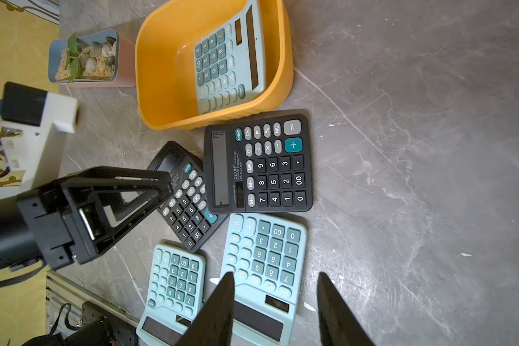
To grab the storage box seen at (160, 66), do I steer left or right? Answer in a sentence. The storage box seen at (160, 66) is positioned to the gripper's left.
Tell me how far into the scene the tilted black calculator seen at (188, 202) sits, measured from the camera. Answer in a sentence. The z-distance from the camera to the tilted black calculator seen at (188, 202) is 33.2 centimetres.
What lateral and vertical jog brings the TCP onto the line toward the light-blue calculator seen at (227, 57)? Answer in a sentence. You point straight at the light-blue calculator seen at (227, 57) after moving 6.7 centimetres left and 9.3 centimetres up.
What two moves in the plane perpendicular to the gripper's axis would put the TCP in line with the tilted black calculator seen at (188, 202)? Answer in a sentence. The in-plane displacement from the gripper axis to the tilted black calculator seen at (188, 202) amounts to 14.0 centimetres left and 10.7 centimetres down.
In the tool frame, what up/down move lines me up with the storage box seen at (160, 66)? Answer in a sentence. In the gripper frame, the vertical correction needed to align with the storage box seen at (160, 66) is 8.1 centimetres up.
